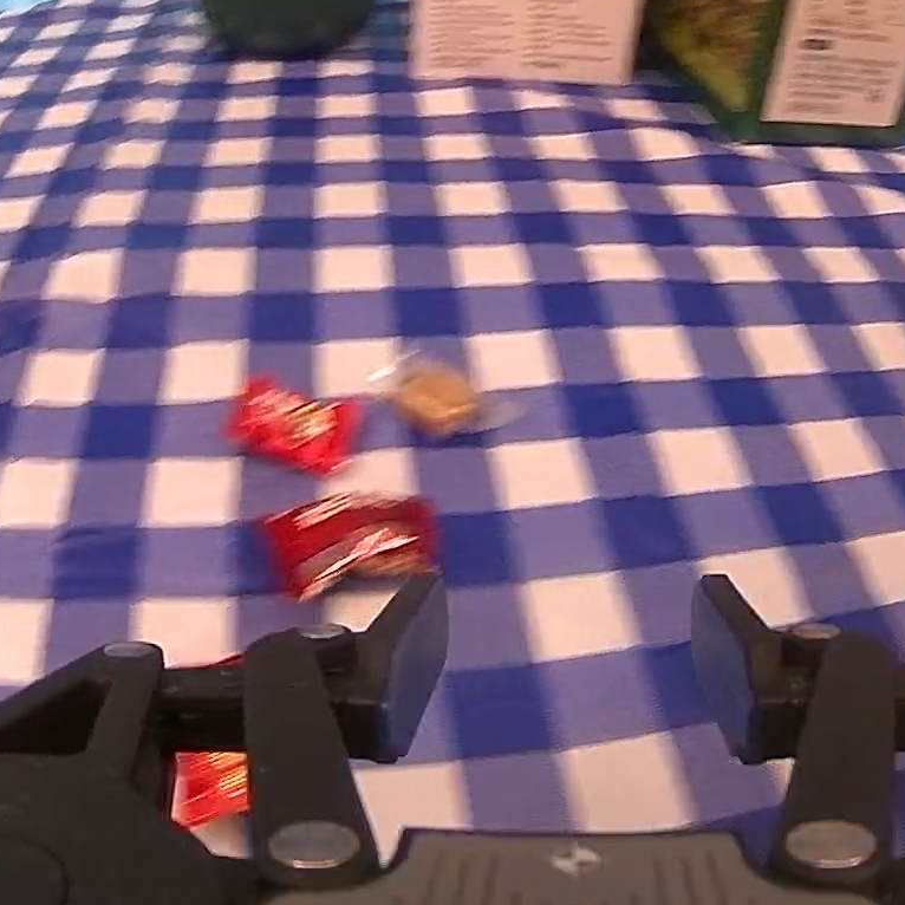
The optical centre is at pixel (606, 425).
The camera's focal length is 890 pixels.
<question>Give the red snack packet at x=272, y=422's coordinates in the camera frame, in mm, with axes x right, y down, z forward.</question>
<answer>(-94, 14, 264)</answer>
